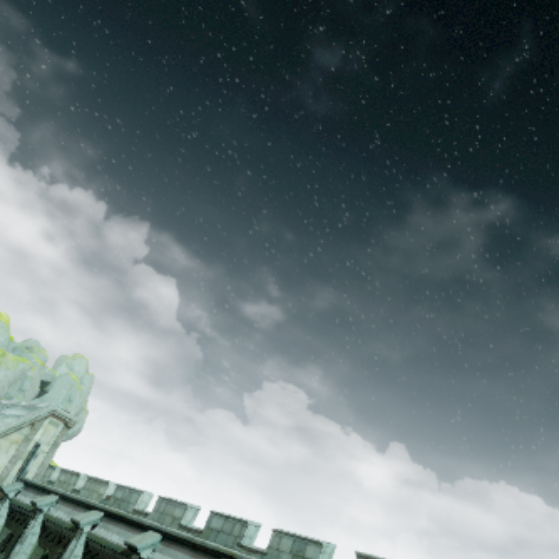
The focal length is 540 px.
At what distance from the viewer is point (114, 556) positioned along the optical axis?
15607 millimetres

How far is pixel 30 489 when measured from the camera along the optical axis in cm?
2221

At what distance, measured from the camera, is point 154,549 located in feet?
47.8

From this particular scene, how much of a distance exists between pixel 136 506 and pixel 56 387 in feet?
122

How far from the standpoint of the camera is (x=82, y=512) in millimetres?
18397

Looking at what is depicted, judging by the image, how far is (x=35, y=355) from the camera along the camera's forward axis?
50.5m

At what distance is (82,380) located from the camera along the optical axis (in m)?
60.9

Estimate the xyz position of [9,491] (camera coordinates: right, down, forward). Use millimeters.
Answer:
(-11302, 9183, 22308)

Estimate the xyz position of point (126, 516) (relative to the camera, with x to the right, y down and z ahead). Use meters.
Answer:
(-4.81, 7.66, 16.32)

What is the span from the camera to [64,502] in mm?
19690

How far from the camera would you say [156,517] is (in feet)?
70.2

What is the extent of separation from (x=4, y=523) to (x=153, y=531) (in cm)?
1078

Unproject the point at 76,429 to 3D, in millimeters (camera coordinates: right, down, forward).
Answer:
(-21646, 16849, 57554)

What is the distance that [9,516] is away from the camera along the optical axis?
2217 centimetres
